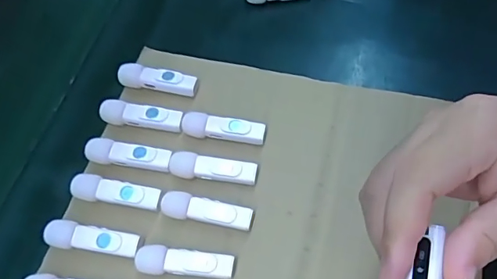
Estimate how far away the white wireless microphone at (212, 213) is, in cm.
32.8
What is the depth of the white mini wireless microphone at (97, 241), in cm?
31.6
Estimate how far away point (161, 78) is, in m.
0.37
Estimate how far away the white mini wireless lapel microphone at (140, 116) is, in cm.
36.2
